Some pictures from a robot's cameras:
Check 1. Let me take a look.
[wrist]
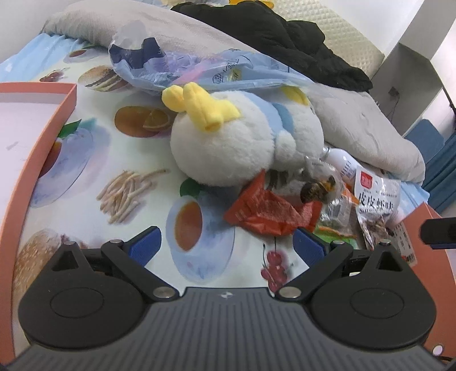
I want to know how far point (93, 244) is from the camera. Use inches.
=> 5.6in
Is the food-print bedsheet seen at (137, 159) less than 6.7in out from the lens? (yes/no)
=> No
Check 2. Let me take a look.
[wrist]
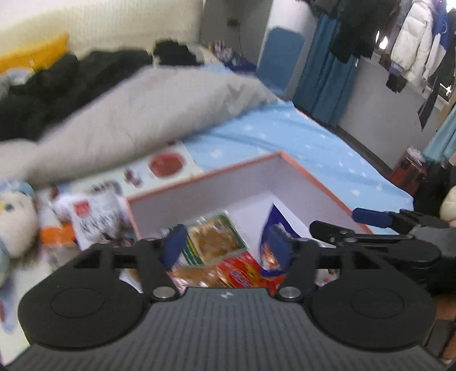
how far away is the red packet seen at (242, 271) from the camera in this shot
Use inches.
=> 13.8in
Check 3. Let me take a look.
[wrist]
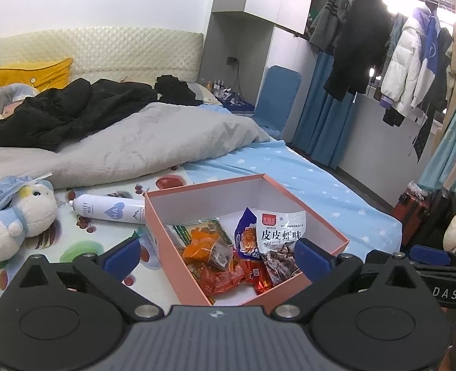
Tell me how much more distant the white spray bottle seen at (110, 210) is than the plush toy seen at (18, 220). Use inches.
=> 6.3in
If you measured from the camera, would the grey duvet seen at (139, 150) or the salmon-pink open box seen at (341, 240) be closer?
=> The salmon-pink open box
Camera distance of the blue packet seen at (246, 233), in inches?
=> 20.5in
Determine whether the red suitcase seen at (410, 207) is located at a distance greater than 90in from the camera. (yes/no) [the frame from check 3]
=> No
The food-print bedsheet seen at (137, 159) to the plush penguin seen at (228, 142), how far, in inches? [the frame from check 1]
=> 4.2in
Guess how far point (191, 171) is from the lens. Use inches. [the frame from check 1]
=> 7.8in
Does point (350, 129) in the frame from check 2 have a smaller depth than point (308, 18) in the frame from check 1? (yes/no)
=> No
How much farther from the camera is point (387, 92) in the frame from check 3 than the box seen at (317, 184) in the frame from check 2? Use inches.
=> 25.0in
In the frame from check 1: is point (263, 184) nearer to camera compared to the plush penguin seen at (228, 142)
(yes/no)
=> No
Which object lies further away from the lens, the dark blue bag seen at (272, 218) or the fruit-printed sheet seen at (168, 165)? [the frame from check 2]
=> The fruit-printed sheet
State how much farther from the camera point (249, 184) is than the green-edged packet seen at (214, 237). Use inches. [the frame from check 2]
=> 2.7in
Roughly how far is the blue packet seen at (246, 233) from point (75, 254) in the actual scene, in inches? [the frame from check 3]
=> 15.2in
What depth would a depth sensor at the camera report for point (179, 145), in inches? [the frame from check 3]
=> 30.5in
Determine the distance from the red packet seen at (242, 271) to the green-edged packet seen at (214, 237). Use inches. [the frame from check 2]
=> 3.3in
